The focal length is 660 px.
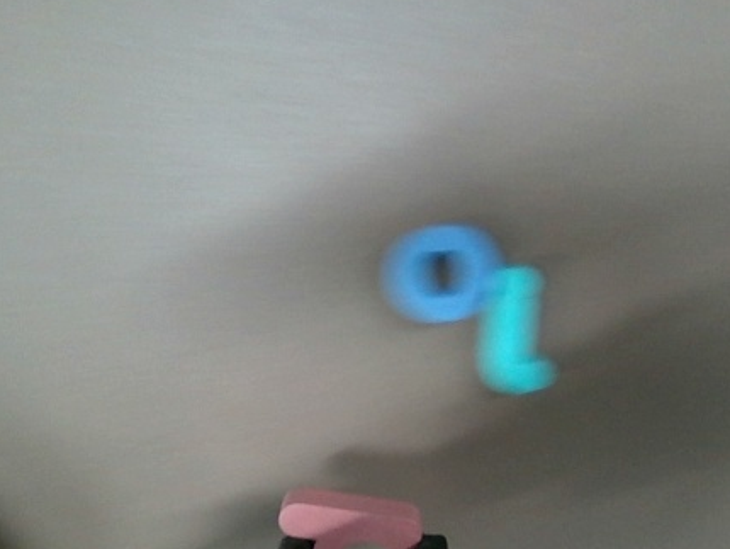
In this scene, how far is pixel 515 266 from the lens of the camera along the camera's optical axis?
0.548ft

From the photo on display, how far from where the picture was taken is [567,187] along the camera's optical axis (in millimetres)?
166

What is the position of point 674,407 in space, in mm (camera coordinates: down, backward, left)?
(36, -173, -85)

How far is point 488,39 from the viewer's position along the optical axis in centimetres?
16.1

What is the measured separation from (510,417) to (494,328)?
1.10 inches

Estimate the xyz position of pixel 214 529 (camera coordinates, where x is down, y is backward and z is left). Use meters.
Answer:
(0.073, -0.186, 0.043)

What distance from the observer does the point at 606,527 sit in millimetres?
179

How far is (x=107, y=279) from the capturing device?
0.177 meters

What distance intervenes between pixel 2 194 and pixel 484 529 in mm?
157

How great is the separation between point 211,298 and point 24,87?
68mm

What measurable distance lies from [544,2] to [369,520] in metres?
0.128

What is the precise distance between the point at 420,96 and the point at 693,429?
0.379 ft

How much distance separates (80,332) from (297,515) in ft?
0.259

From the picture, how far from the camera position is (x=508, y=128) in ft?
0.539

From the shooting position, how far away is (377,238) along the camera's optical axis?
171mm

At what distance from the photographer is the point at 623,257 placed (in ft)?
0.549

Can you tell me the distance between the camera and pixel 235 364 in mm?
178

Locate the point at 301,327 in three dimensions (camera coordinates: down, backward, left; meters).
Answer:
(0.014, -0.175, 0.017)
